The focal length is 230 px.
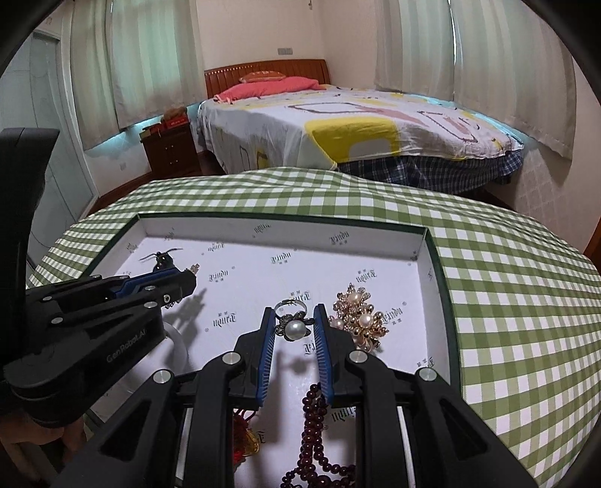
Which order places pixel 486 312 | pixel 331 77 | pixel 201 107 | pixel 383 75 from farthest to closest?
pixel 331 77 → pixel 201 107 → pixel 383 75 → pixel 486 312

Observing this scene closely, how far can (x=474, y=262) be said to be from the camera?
18.2cm

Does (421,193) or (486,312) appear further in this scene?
(421,193)

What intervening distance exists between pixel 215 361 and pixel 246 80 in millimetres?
2265

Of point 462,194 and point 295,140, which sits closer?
point 295,140

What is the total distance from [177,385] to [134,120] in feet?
7.88

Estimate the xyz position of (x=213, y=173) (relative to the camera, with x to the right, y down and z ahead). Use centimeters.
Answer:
(-66.3, -70.3, 175.0)

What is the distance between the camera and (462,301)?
154 millimetres

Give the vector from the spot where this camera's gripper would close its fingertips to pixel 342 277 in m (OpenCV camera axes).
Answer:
(0.040, -0.020, 0.057)

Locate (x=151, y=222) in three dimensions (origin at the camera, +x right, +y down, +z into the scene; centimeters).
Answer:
(-17.7, -4.5, 24.9)

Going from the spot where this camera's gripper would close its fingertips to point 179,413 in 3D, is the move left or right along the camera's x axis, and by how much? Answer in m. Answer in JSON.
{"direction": "left", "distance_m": 0.039}

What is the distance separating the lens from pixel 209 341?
154 mm

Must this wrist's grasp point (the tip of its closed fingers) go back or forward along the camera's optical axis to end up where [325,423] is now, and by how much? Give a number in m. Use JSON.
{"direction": "back", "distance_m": 0.023}

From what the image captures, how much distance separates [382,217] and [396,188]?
146 mm

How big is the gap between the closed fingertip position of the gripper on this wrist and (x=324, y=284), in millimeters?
62

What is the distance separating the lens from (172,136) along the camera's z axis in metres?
1.57

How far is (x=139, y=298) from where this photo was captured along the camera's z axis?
10.0cm

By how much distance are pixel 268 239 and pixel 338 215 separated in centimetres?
8.2

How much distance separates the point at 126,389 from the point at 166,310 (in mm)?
81

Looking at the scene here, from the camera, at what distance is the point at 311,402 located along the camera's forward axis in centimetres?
11.0

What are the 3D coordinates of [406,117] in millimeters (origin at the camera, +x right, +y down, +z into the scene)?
(321, -394, 501)

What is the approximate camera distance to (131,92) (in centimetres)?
128.0

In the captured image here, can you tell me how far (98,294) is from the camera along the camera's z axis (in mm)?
113

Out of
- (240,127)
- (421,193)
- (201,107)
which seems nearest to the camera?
(421,193)

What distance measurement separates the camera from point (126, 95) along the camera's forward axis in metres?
1.27

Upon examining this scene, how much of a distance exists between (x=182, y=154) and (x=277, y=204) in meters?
1.92

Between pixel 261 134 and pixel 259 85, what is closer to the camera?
pixel 261 134
